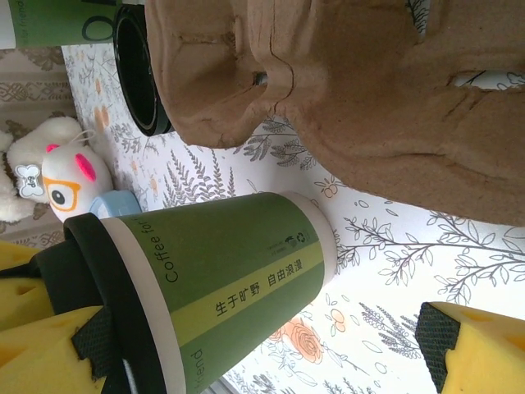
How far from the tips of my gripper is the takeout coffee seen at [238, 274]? 1.1 inches.
